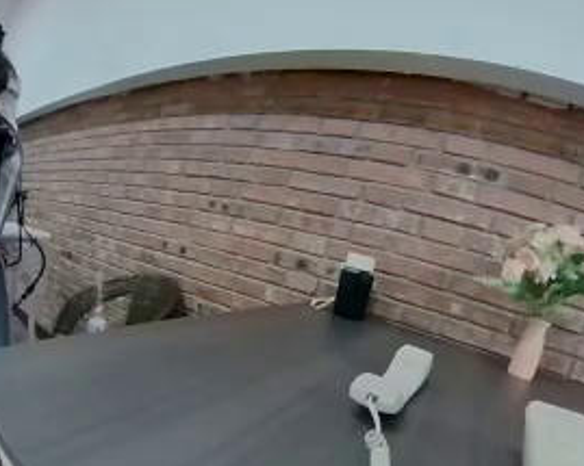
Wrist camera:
Can you tell how far point (118, 313) is from the camera? A rough figure will do. Somewhere near 1.3 meters.
the depth at point (532, 373)? A rough figure will do. Estimated at 0.5 meters.
Measure how far point (109, 92) and point (118, 313) are from each other. A rough figure will do. Around 1.1 meters.
Which object, point (137, 128) or point (396, 219), has more distance to the camera? Point (137, 128).
What's the depth to point (109, 92)? A rough figure will do. 1.6 meters from the camera.
